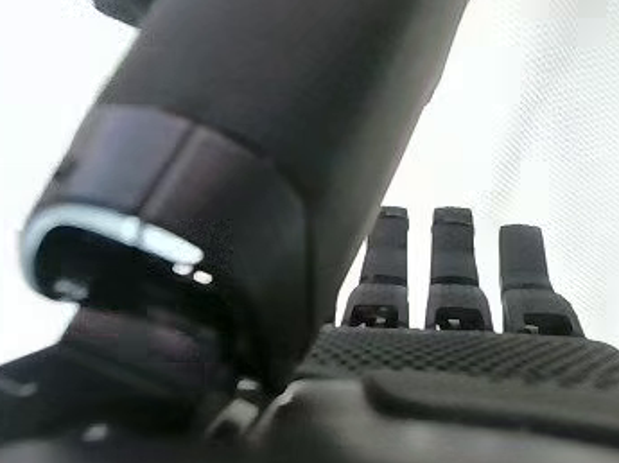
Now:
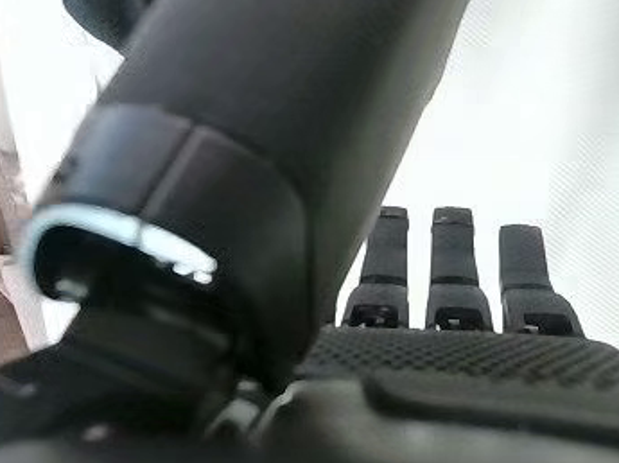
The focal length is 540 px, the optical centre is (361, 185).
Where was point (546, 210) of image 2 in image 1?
[509, 104]
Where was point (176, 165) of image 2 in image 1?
on the gripper
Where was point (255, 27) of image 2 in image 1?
on the gripper
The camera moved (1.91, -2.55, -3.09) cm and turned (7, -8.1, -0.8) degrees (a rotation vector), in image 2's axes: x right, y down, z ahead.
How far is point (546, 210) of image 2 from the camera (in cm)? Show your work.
Same point in image 1: (509, 104)
Lens distortion: small
With the camera's turn undone = (509, 104) rotated by (-7, 8.1, 0.8) degrees = (594, 171)
Shift in x = 594 - 546 = 48 px
Pixels from centre = 594 - 361 = 233 px
Depth = (focal length * move right - pixels from centre * move ahead) / shift = (540 * 1.91 - 233 * (-3.09)) / 48 = (1031.4 - (-719.97)) / 48 = 1751.37 / 48 = 36.5 cm
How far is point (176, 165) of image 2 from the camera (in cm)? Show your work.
Same point in image 1: it moves with the camera, so can't triangulate
Depth by eye: about 5.0 cm
